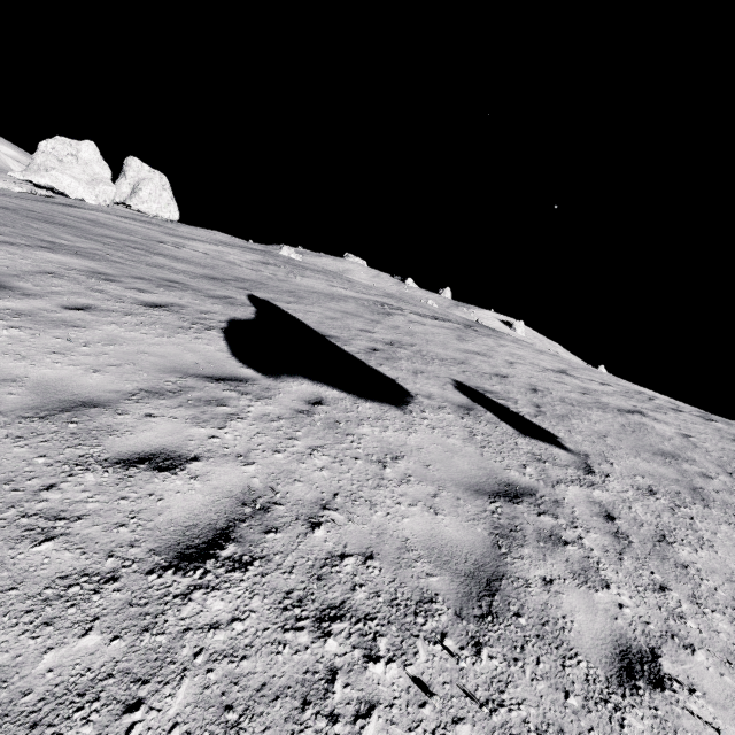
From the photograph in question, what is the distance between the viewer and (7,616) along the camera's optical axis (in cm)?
188

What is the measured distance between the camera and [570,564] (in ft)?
11.8

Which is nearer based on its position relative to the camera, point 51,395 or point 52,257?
point 51,395

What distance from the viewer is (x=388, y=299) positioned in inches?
767

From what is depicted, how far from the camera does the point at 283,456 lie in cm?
383

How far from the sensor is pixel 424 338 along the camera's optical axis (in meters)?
12.6

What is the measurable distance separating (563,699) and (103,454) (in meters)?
3.81

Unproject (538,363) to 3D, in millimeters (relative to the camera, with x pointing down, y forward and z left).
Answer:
(-155, 14188, -6584)

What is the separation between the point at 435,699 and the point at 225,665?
3.87ft

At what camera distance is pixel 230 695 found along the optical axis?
185 cm

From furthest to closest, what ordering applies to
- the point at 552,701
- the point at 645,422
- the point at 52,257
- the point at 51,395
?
1. the point at 645,422
2. the point at 52,257
3. the point at 51,395
4. the point at 552,701

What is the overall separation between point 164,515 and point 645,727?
350 centimetres

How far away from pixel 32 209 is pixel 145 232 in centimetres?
401

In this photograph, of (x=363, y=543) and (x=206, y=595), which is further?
(x=363, y=543)

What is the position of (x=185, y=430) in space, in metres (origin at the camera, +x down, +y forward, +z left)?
(0.64, 3.75, 1.86)

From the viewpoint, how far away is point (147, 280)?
28.6 ft

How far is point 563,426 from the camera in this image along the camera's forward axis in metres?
7.77

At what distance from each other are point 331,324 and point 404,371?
338 centimetres

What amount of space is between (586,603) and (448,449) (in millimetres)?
2282

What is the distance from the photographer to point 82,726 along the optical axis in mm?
1595

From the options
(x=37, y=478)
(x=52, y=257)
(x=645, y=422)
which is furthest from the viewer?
(x=645, y=422)

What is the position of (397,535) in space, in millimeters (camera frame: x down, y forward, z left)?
(1492, 3260, -270)
